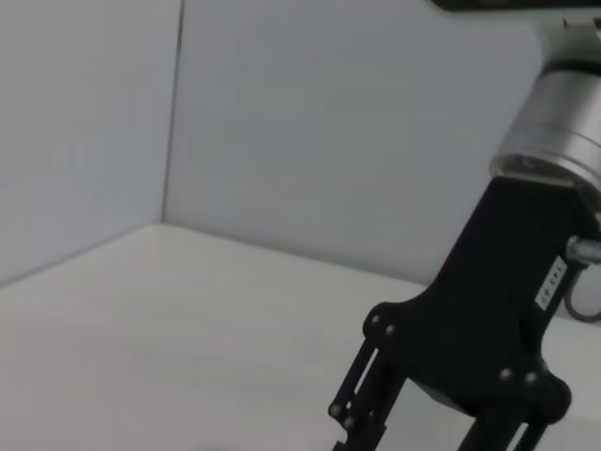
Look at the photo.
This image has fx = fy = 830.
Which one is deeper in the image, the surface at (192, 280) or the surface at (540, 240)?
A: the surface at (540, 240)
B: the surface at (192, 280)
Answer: B
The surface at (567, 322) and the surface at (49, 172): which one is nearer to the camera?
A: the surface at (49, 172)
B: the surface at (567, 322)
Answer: A
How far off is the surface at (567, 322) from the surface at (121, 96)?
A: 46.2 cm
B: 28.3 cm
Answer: A
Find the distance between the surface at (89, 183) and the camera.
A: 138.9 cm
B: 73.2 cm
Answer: B
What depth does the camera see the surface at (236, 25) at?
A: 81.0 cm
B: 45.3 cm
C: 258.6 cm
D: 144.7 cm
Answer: A
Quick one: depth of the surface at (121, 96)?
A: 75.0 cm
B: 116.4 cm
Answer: A
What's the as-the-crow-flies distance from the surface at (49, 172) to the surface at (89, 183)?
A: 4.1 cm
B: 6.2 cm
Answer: B
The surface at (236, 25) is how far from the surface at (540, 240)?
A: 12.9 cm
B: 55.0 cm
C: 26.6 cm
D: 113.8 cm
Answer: B
